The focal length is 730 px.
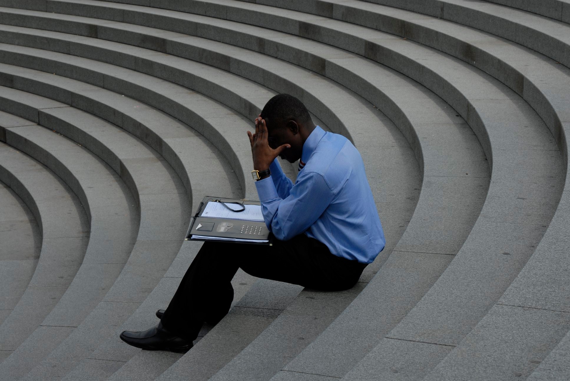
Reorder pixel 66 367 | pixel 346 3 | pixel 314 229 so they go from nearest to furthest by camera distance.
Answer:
pixel 314 229 < pixel 66 367 < pixel 346 3

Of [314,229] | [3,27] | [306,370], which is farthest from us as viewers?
[3,27]

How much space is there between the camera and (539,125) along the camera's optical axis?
5.77m

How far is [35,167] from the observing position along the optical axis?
9078 mm

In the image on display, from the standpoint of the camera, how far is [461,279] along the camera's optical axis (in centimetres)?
361

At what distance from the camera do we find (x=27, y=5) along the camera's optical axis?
12.6 metres

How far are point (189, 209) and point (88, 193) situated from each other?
156cm

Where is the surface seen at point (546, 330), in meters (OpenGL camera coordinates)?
(1.04, -0.56, -2.91)

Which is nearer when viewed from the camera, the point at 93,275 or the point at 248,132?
the point at 248,132

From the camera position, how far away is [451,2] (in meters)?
8.48

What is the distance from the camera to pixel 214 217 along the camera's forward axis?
12.5 feet

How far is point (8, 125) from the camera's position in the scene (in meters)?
9.86

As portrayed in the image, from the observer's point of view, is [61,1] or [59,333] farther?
[61,1]

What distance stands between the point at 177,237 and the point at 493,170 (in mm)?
2853

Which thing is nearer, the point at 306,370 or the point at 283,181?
the point at 306,370

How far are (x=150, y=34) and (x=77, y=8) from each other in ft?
6.69

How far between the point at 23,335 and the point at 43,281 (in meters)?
1.00

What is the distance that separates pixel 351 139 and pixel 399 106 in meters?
0.70

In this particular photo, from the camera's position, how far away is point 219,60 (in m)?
9.72

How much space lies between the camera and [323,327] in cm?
362

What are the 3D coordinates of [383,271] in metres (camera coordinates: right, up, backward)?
(0.54, -0.44, -3.97)

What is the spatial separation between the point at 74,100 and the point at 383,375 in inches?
323

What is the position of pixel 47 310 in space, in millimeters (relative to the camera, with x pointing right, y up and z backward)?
(-1887, -951, -5793)
